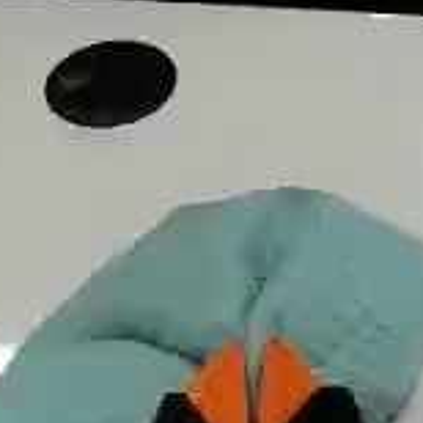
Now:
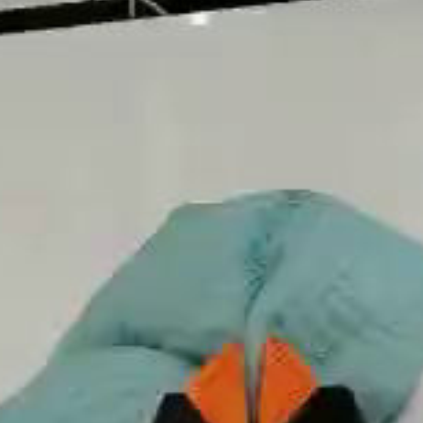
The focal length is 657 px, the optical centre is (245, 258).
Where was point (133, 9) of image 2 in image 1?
out of view
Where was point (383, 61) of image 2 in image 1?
out of view
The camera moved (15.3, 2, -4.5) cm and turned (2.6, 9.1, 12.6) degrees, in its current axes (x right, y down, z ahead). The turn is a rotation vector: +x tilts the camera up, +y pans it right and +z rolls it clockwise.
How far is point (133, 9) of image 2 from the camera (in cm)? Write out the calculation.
Same point in image 1: out of view, so can't triangulate
Depth by eye ≈ 53.9 cm
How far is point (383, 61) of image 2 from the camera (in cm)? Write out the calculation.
Same point in image 1: out of view, so can't triangulate
Depth by eye ≈ 47.5 cm
